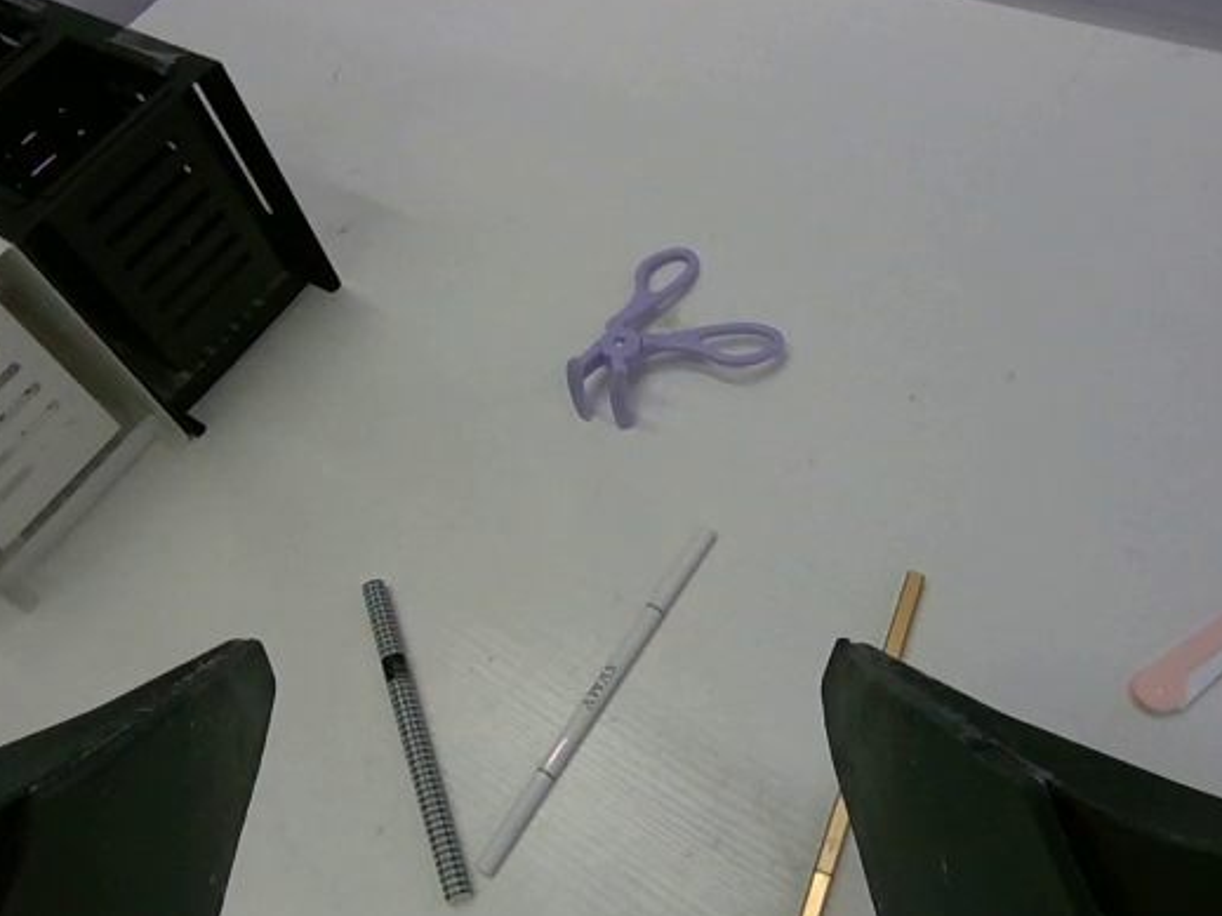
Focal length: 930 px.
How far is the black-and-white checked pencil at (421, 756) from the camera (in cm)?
35.6
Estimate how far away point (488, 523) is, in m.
0.385
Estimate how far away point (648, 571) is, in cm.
36.1
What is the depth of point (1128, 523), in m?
0.331
